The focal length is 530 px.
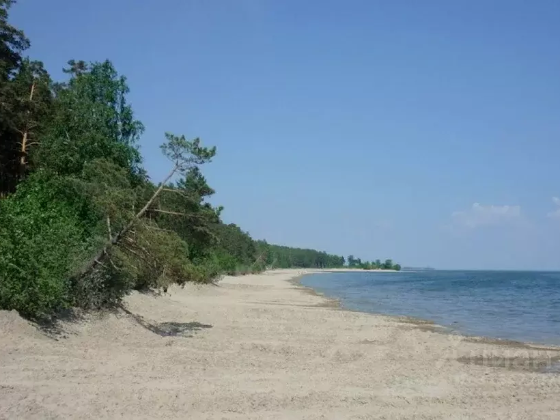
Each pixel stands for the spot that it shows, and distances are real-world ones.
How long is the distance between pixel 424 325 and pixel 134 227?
689 inches

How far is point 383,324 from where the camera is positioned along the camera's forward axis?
2793cm

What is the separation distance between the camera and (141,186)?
2592 centimetres

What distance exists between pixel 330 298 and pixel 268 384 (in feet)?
134

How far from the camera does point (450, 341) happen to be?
22.1 m

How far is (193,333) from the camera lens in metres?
20.1

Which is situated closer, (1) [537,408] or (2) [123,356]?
(1) [537,408]

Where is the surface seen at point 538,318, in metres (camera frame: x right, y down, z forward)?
(17.31, 7.28, 35.86)

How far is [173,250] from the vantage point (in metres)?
18.5

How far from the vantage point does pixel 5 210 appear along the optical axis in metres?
17.5

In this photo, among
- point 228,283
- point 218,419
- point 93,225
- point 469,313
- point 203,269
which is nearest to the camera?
point 218,419

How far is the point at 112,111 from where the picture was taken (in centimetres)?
2888

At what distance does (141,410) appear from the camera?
9.72 m

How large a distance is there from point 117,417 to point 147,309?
15.8 metres

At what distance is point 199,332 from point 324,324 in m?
7.87

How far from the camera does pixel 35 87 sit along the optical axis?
31112mm

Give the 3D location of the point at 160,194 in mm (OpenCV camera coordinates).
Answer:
(-4631, -579, 20534)

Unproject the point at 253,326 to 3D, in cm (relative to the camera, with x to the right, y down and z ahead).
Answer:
(-118, 522, 2393)

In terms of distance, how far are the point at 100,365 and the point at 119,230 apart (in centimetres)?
659

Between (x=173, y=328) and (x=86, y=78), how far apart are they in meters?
15.9

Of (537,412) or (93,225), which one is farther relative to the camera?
(93,225)

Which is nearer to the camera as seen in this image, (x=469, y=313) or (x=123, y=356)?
(x=123, y=356)

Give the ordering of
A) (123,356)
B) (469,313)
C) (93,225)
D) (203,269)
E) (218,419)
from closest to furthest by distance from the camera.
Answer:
(218,419) < (123,356) < (203,269) < (93,225) < (469,313)
